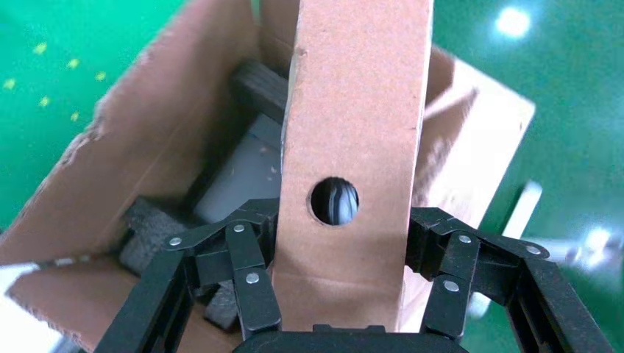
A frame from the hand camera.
how far away is the carton at (x=169, y=147) from the camera in this shot
I need it in millimetres. Tell me briefly.
Answer:
Roughly 458 millimeters from the viewpoint.
how far away is the surface at (x=307, y=198) from the camera in this shot
I need it in millimetres. Tell me briefly.
Answer:
Roughly 123 millimeters from the viewpoint.
how far away is the surface at (x=170, y=89) from the camera in this shot
I need it in millimetres. Tell me briefly.
Answer:
Roughly 396 millimeters from the viewpoint.
how far away is the surface at (x=349, y=162) from the camera in this shot
I need it in millimetres. Tell me briefly.
Answer:
Roughly 121 millimeters from the viewpoint.
